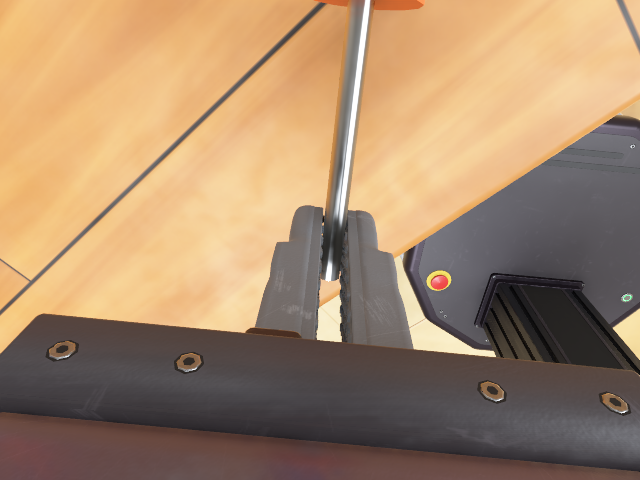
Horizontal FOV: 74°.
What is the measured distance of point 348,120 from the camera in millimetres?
132

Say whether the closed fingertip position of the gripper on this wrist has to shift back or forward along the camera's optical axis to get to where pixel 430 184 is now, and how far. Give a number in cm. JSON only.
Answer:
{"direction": "forward", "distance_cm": 6.0}

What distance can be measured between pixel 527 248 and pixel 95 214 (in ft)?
2.47

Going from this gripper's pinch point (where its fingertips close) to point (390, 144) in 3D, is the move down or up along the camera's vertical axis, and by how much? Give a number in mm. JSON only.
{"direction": "up", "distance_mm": 45}

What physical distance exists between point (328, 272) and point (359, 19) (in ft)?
0.27

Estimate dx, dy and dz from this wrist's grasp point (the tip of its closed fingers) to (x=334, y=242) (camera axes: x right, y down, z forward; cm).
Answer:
(0.0, 0.4, -1.6)

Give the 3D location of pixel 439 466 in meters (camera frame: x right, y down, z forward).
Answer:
(0.016, 0.031, 0.057)

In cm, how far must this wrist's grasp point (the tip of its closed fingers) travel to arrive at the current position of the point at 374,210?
7.4

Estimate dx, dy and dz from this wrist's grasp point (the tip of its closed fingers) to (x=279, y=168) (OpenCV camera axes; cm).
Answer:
(-2.6, -3.4, 5.8)

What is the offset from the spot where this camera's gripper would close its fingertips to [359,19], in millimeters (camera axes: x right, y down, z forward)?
(7, -60, -43)

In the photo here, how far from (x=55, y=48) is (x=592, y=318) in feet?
2.76

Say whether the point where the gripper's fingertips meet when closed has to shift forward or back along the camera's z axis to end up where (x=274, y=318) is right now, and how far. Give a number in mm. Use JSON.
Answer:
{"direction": "back", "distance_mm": 64}

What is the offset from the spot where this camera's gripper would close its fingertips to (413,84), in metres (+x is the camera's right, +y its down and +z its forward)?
(0.039, -0.070, 0.035)

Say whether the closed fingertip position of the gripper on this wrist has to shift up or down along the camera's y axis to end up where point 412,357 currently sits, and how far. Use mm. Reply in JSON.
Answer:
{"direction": "down", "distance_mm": 24}

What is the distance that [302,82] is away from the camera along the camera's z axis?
0.657 feet

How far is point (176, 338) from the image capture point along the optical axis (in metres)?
0.07

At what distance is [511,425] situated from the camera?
6.5 cm

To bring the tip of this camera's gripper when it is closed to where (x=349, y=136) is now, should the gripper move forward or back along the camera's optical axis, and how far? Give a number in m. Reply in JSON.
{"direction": "back", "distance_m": 0.030}

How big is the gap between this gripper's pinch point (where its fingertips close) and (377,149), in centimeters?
7.1

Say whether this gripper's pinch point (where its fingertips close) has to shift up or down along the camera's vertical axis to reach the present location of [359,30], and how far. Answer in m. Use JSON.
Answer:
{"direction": "up", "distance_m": 0.057}
